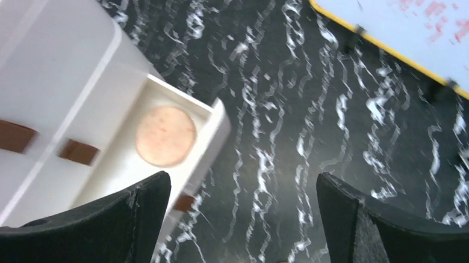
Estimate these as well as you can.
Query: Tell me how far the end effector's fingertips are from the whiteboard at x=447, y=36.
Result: 36.7 cm.
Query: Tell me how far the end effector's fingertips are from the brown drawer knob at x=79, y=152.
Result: 20.5 cm.
